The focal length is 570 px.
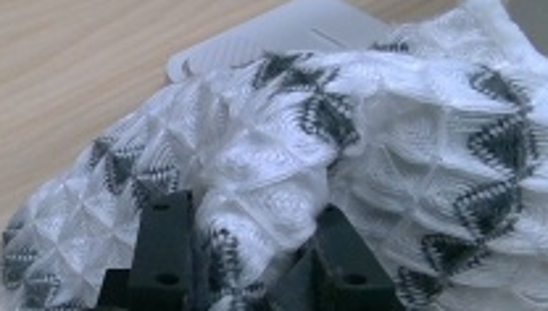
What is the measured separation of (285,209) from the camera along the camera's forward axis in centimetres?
9.0

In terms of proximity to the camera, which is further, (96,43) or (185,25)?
(185,25)

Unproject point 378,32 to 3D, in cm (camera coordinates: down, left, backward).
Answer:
(-6.2, -5.2, -31.2)

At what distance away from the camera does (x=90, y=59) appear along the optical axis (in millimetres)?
258

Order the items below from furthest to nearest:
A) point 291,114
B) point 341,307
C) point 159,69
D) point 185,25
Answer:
point 185,25, point 159,69, point 291,114, point 341,307

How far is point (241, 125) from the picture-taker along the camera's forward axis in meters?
0.099

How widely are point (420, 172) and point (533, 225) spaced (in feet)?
0.066

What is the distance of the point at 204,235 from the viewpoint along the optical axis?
3.46 inches

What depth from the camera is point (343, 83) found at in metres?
0.100

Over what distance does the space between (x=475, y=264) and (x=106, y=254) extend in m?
0.067

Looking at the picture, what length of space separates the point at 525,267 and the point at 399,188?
2.5cm

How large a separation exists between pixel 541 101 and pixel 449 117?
0.016 meters

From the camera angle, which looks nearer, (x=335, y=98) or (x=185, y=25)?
(x=335, y=98)

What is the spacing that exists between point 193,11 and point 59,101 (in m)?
0.096

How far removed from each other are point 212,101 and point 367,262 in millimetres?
43

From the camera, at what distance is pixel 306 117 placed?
0.097m

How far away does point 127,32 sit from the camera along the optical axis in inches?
10.90

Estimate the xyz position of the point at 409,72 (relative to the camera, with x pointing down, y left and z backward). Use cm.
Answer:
(-1.3, -2.2, -10.1)

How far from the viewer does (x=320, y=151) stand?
9.6 cm

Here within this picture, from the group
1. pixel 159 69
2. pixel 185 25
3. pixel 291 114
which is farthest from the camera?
pixel 185 25

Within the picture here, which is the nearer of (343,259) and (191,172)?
(343,259)

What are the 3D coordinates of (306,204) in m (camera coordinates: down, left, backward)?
(0.008, -0.005, -0.092)

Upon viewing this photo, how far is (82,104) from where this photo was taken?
0.235 metres
